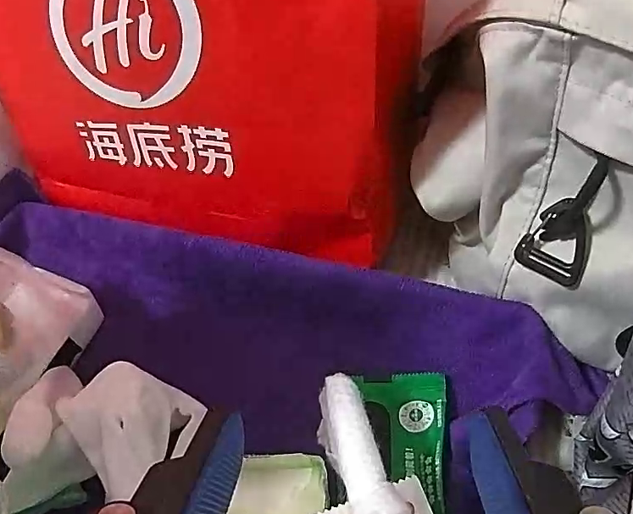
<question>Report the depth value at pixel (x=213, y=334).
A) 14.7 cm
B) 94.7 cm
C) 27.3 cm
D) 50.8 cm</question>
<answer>C</answer>
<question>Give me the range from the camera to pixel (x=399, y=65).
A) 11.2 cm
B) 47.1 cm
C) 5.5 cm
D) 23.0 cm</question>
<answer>D</answer>
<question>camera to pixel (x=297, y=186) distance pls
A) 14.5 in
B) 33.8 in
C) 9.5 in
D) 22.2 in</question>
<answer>C</answer>
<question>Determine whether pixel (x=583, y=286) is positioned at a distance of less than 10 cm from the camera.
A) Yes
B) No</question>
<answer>B</answer>
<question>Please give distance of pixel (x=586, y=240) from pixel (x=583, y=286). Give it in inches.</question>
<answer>0.8 in</answer>
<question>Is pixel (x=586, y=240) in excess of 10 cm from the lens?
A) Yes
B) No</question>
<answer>A</answer>
